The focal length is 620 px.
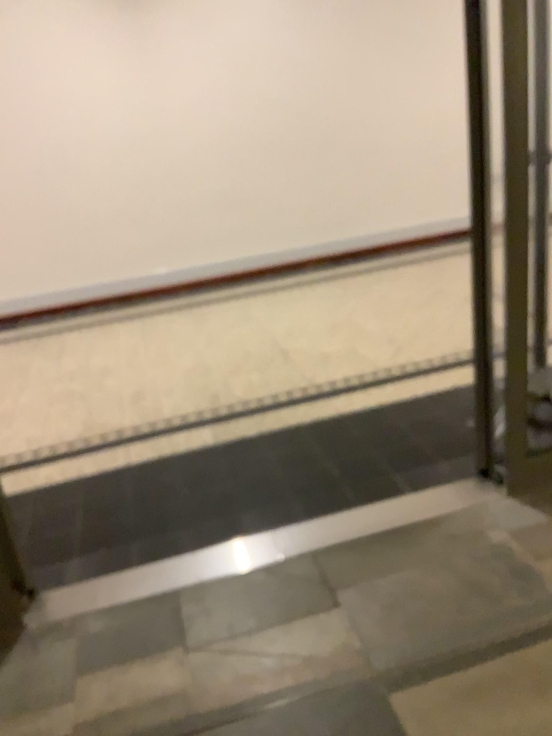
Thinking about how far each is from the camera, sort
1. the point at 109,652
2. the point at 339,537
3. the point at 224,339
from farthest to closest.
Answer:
the point at 224,339 > the point at 339,537 > the point at 109,652

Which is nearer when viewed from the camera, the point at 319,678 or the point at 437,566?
the point at 319,678

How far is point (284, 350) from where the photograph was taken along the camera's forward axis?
392 centimetres

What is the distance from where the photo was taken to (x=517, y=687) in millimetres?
1501

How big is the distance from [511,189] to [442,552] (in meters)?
1.13

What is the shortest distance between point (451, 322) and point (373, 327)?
494mm

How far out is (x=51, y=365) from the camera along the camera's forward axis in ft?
14.0

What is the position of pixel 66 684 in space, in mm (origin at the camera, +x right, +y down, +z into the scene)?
(-563, 875, 1681)

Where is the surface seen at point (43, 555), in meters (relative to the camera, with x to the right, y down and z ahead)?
(-0.83, 0.70, 2.24)

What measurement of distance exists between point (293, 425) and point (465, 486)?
91cm

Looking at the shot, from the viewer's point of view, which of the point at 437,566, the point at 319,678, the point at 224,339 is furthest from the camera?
the point at 224,339

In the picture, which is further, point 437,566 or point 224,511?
point 224,511

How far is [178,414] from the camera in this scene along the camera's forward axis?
3.23m

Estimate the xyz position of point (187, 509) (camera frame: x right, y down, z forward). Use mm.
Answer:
(-337, 572, 2393)

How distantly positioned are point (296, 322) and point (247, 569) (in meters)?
2.61

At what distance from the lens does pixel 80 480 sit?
2709mm

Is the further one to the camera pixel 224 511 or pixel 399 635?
pixel 224 511

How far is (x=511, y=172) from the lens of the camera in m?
1.87

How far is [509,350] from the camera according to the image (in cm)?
201

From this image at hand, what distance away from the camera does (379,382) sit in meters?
3.28

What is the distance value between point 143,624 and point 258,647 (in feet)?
1.25

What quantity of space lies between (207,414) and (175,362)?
2.90ft

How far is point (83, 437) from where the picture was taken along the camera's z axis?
122 inches
